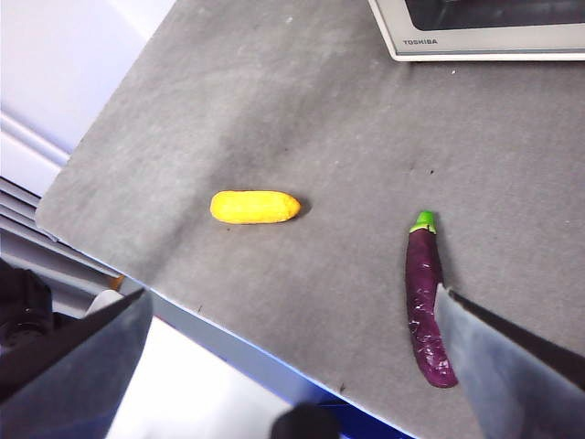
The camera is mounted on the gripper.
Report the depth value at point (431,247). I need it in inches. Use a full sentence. The camera is separated from point (431,247) by 15.5 inches.
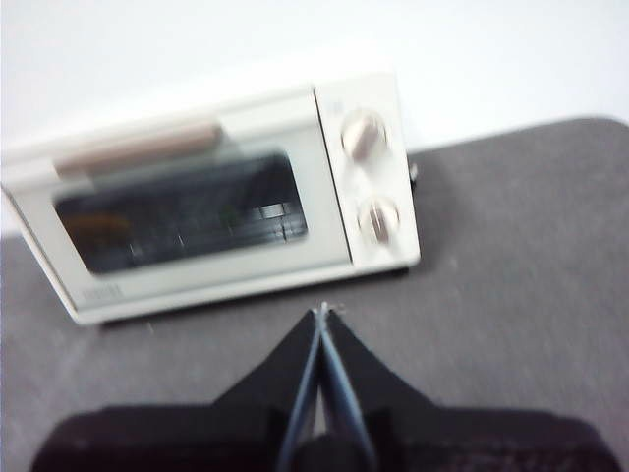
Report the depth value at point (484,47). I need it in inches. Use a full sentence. The camera is separated from point (484,47) by 26.2 inches.
